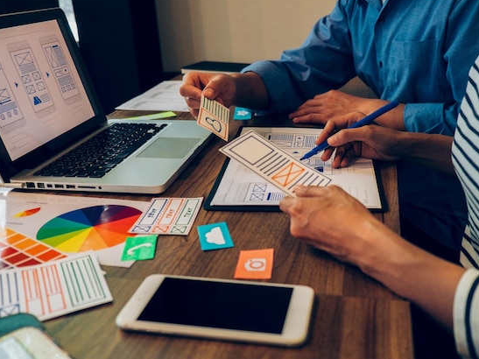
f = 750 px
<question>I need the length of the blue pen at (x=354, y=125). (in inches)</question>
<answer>5.9</answer>
